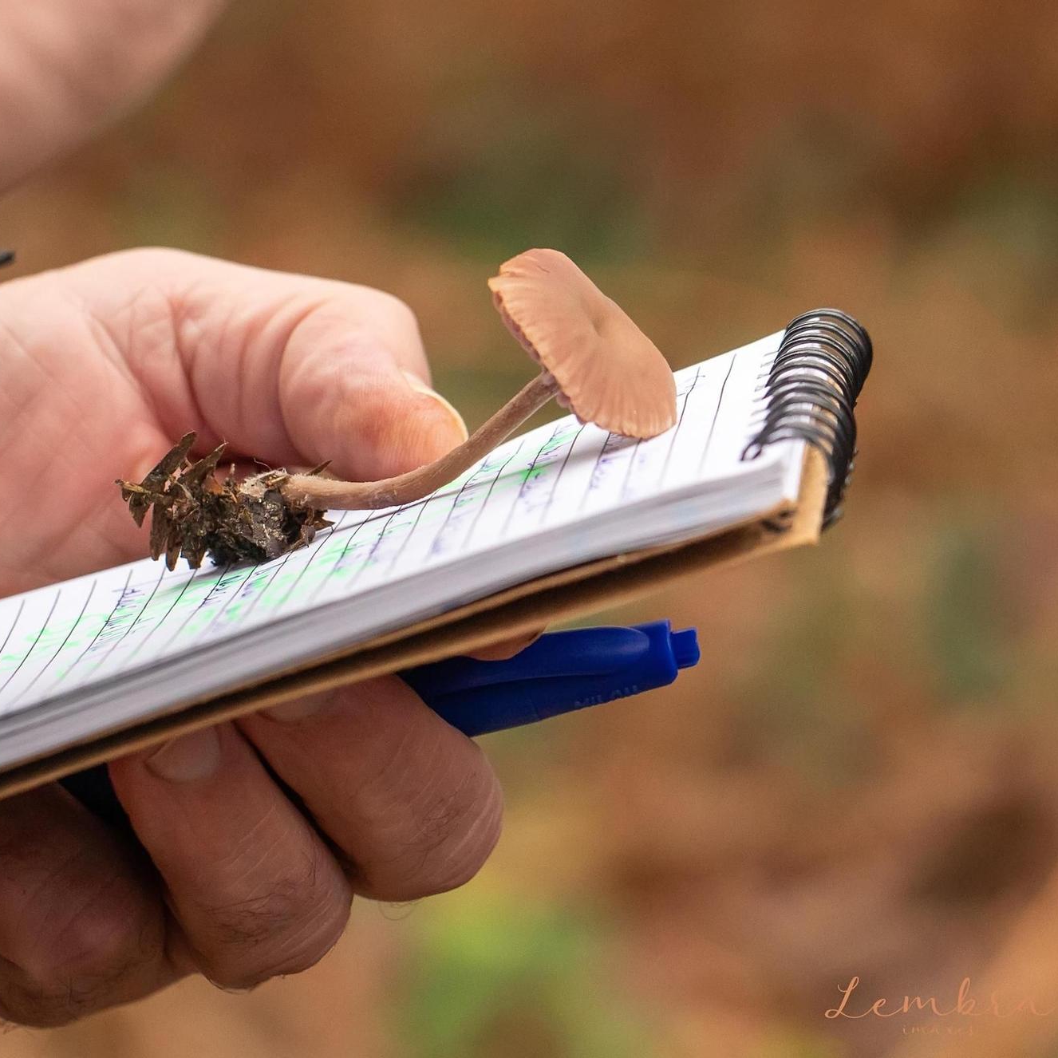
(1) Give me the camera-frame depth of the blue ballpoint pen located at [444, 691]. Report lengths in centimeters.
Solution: 27.5 centimeters
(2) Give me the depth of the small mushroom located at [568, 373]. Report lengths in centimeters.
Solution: 23.9 centimeters
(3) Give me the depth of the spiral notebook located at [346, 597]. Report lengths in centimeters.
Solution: 21.7 centimeters
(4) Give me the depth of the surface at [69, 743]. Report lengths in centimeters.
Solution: 22.1 centimeters
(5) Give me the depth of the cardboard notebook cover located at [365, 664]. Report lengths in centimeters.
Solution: 21.5 centimeters
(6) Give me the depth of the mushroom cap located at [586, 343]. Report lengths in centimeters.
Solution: 24.2 centimeters
